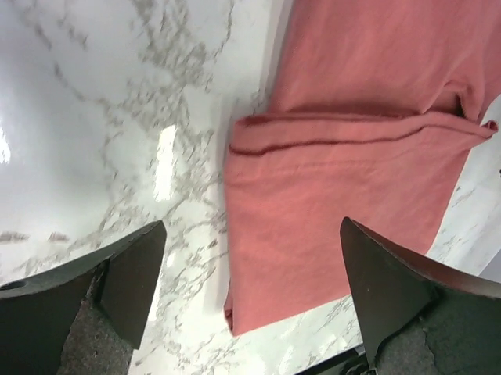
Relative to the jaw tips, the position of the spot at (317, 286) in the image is lower.
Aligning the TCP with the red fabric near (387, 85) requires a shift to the right.
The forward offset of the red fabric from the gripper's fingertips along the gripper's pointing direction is 3.3 in.
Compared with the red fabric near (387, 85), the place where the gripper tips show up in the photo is lower.
